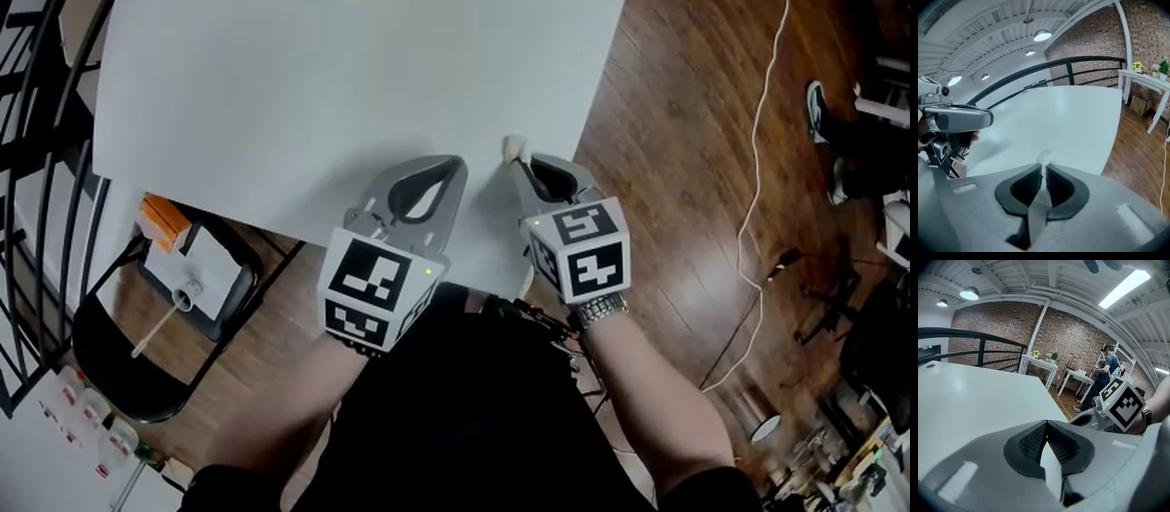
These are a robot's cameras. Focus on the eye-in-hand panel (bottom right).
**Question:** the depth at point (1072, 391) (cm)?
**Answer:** 260.2 cm

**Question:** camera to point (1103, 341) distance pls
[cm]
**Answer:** 181.1 cm

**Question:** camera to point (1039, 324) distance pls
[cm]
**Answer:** 174.6 cm

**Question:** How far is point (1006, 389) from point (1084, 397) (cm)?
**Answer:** 221.6 cm

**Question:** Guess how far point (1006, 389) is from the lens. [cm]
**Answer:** 29.6 cm

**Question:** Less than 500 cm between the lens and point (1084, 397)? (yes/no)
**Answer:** yes

